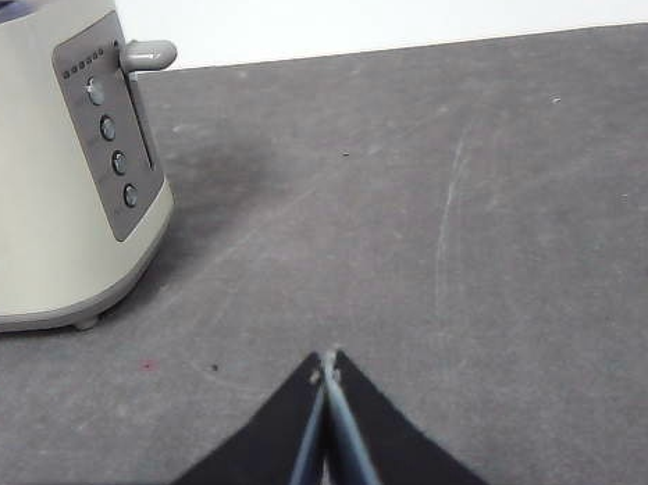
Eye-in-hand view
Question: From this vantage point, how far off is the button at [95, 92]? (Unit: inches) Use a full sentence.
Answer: The distance from the camera to the button at [95, 92] is 13.1 inches.

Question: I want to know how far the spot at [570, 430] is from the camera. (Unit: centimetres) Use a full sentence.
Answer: The distance from the camera to the spot at [570, 430] is 26.6 centimetres.

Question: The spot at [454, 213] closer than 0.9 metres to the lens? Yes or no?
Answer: Yes

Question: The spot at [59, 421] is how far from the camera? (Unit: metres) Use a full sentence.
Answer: The spot at [59, 421] lies at roughly 0.306 metres from the camera.

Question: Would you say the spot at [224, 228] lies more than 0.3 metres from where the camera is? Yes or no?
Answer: Yes

